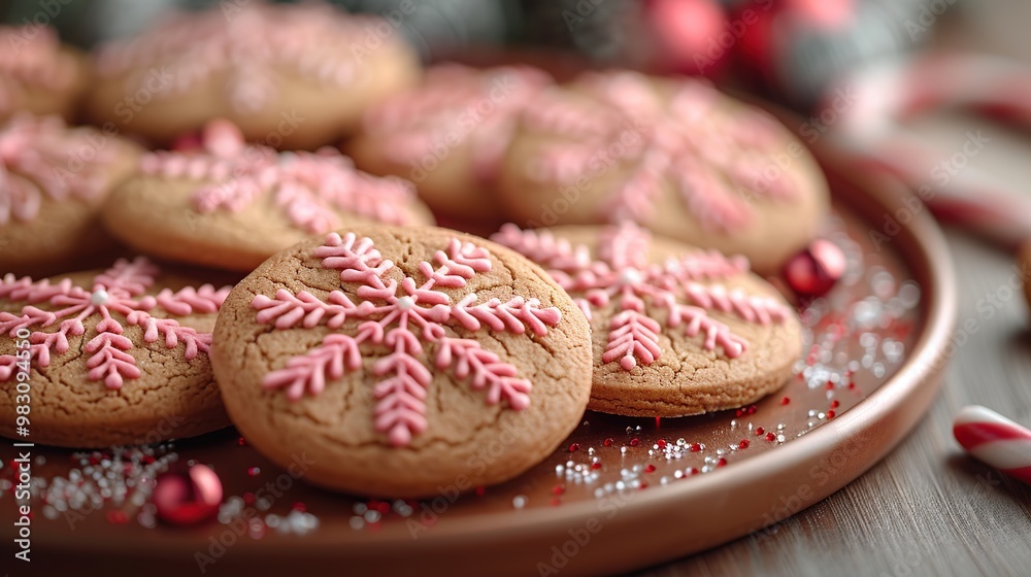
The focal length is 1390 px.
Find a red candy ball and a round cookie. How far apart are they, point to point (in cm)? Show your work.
Red candy ball: pixel (188, 496), depth ≈ 24.3 cm
Round cookie: pixel (401, 360), depth ≈ 25.5 cm
Offset in the image plane ≈ 4.3 cm
Depth offset = 25.5 - 24.3 = 1.2 cm
Distance = √(offset in the image plane² + depth offset²) = √(4.3² + 1.2²) = 4.5 cm
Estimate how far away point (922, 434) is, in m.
0.300
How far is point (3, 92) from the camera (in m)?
0.374
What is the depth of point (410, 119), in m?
0.378
